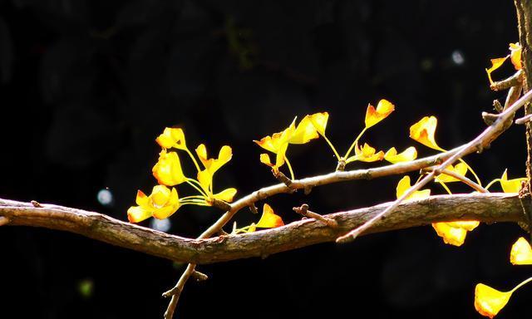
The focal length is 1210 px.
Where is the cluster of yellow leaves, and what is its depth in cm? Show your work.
Position in the image: (177, 177)
Edges: (129, 219), (226, 145)
Size in the image = √((226 − 129)² + (219 − 145)²) = 122 px
Actual size ≈ 13.2 cm
Depth = focal length × actual size / size in the image = 1210 × 13.2 / 122 = 130.9 cm
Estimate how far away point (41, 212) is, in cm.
123.9
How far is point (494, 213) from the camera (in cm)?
128.5
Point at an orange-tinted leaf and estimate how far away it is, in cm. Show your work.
Position in the image: (406, 186)
Edges: (397, 184), (429, 196)
Size in the image = √((429 − 397)² + (196 − 184)²) = 34 px
Actual size ≈ 3.8 cm
Depth = focal length × actual size / size in the image = 1210 × 3.8 / 34 = 135.2 cm
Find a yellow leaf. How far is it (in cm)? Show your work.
Position in the image: (155, 204)
Edges: (127, 214), (177, 195)
Size in the image = √((177 − 127)² + (214 − 195)²) = 53 px
Actual size ≈ 5.7 cm
Depth = focal length × actual size / size in the image = 1210 × 5.7 / 53 = 130.1 cm
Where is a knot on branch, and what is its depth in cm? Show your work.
Position in the image: (315, 215)
Edges: (294, 207), (337, 226)
Size in the image = √((337 − 294)² + (226 − 207)²) = 47 px
Actual size ≈ 4.8 cm
Depth = focal length × actual size / size in the image = 1210 × 4.8 / 47 = 123.6 cm
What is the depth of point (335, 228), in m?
1.257
